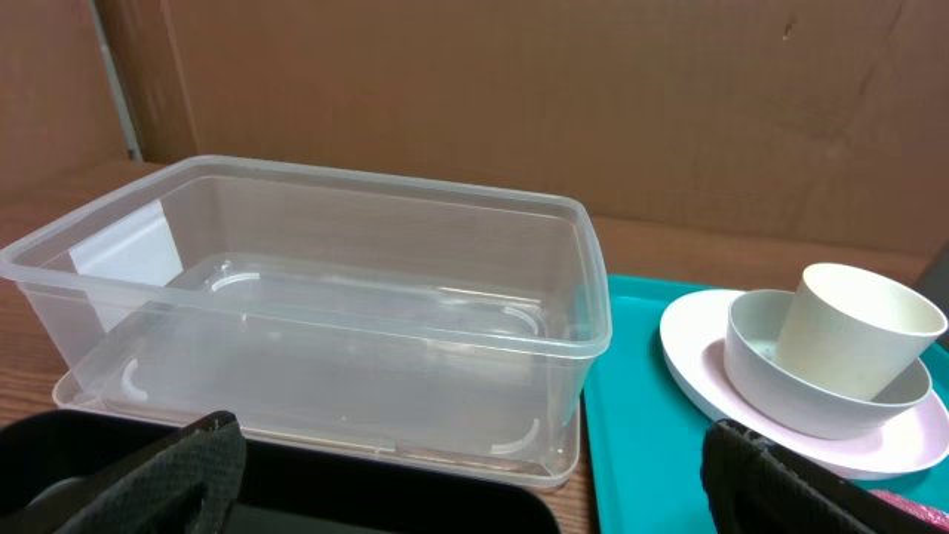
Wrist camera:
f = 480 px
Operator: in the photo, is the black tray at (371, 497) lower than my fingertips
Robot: Yes.
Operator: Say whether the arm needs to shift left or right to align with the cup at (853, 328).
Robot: Looks like right.
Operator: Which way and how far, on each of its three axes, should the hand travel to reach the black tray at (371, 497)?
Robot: Head 5.1 cm left, 13.2 cm down and 9.0 cm forward.
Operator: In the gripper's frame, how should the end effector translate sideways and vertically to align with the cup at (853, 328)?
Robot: The sideways and vertical offset from the gripper's axis to the cup at (853, 328) is 22.3 cm right and 8.3 cm down.
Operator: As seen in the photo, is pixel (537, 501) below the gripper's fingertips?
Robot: Yes.
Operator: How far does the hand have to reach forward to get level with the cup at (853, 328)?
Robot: Close to 16.7 cm.
